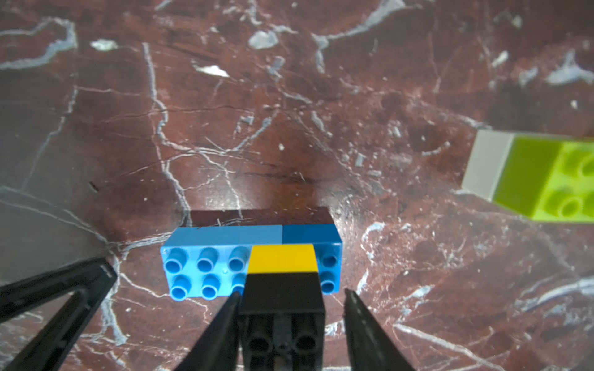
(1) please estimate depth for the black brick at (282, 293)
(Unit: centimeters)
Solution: About 7.6 cm
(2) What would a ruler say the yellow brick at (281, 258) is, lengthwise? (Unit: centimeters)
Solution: About 2.8 cm
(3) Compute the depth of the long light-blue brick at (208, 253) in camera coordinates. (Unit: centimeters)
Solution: About 10.7 cm
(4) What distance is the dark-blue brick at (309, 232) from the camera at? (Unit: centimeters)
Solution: About 11.8 cm
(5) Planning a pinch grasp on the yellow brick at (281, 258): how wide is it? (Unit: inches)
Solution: About 0.5 in
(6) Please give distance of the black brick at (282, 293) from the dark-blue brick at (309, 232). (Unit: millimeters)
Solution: About 46 mm
